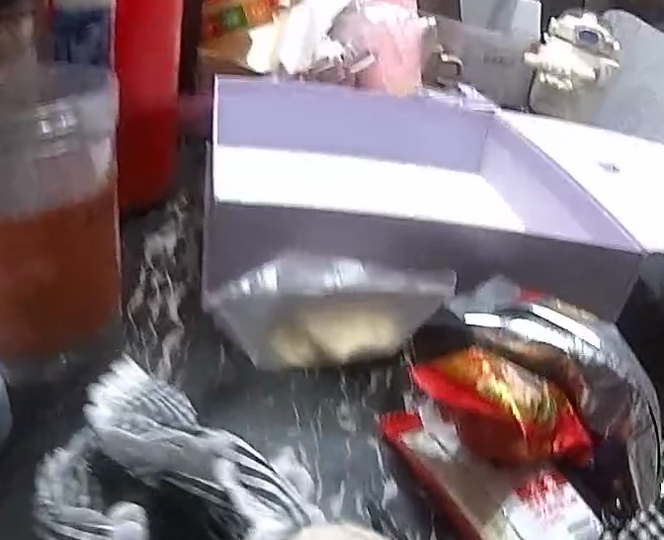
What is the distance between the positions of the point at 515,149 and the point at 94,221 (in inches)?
12.98

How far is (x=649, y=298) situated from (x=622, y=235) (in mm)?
106

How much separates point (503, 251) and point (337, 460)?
0.435 feet

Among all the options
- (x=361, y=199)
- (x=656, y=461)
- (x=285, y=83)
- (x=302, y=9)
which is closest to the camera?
(x=656, y=461)

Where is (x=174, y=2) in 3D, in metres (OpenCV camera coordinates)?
(-0.083, -0.157, 0.315)

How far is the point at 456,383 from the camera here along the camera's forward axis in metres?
0.202

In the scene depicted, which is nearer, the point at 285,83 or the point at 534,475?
the point at 534,475

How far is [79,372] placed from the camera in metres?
0.230

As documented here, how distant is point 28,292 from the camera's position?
200 millimetres

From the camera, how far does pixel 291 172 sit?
42.6 cm

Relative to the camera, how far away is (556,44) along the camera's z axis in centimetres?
72.6

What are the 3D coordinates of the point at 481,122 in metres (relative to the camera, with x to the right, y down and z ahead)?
(0.122, -0.125, 0.480)

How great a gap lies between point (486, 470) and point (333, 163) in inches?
11.56

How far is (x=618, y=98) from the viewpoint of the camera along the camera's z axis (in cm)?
86.5

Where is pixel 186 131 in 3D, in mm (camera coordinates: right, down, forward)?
(-113, -115, 471)

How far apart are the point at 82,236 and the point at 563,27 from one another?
71.3 centimetres

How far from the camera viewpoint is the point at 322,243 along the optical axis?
0.268 metres

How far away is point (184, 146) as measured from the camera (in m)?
0.457

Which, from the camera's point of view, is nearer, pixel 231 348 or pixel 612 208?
pixel 231 348

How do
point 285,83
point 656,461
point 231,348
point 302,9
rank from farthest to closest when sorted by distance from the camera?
point 302,9 > point 285,83 > point 231,348 > point 656,461

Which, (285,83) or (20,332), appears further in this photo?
(285,83)

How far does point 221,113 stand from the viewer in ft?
1.462

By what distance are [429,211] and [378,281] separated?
18.6cm
